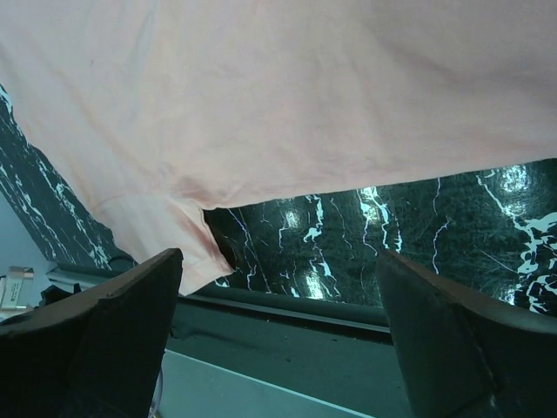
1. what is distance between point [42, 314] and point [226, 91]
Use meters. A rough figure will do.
0.23 meters
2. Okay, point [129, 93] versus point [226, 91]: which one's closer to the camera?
point [226, 91]
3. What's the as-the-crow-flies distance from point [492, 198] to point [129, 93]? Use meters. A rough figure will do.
0.32 meters
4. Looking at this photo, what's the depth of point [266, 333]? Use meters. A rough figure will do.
0.41 meters
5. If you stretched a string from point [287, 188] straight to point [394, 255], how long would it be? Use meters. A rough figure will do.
0.17 meters
